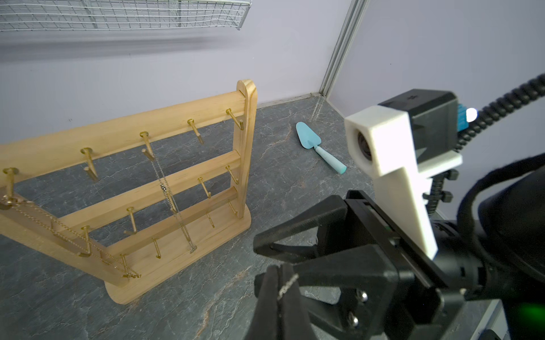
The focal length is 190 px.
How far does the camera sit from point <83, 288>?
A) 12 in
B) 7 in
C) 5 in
A
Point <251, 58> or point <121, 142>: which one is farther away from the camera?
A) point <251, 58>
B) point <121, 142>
A
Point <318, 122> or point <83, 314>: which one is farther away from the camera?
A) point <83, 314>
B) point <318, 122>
B
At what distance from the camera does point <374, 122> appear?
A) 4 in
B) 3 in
A
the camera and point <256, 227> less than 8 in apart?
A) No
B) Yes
A
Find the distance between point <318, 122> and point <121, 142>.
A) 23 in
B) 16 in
A
